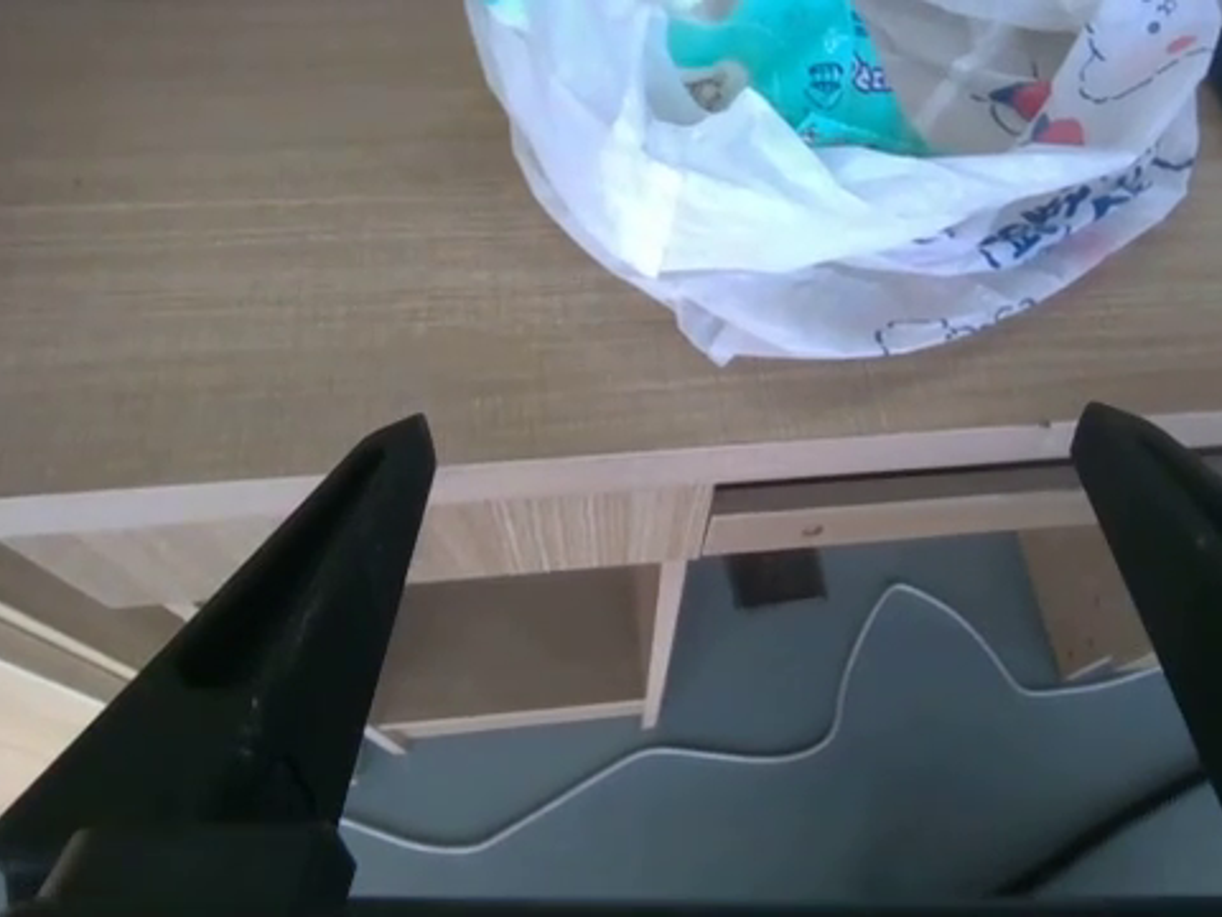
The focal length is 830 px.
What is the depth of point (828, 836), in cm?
88.5
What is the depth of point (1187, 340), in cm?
33.4
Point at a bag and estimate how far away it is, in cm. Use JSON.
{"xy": [877, 179], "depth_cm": 26.3}
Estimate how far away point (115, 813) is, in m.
0.07
